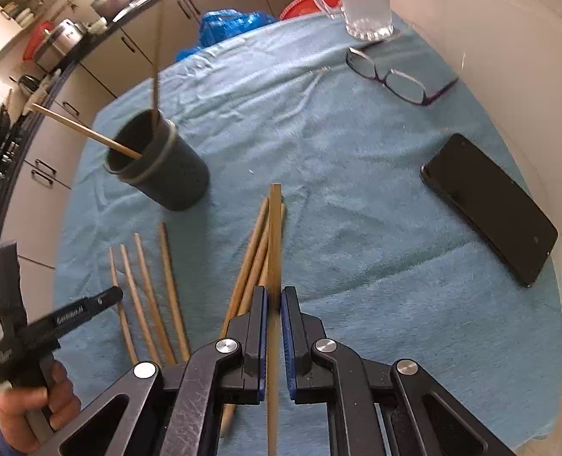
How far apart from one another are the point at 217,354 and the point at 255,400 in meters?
0.019

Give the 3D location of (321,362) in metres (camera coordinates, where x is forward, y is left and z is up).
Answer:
(0.075, -0.013, -0.043)

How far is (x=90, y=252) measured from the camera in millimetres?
328

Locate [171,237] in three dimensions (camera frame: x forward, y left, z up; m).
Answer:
(0.289, 0.127, -0.011)

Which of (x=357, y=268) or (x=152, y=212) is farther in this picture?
(x=152, y=212)

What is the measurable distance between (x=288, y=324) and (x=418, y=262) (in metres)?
0.160

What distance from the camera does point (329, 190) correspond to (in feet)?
0.831

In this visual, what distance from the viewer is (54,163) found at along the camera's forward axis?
0.837 m

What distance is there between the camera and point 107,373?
0.248 m

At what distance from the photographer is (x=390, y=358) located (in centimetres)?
18.4

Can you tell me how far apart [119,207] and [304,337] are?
360 millimetres

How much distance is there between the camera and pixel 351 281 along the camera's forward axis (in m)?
0.218

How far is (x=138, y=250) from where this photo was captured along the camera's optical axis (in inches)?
11.56

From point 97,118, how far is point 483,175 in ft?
2.448

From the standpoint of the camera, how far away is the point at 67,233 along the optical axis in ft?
1.205

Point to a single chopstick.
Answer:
[275,238]

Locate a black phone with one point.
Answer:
(489, 208)

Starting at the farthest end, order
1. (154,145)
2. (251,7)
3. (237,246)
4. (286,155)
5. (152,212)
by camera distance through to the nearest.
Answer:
(251,7) > (152,212) > (286,155) > (237,246) > (154,145)

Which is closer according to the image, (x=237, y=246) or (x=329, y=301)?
(x=329, y=301)
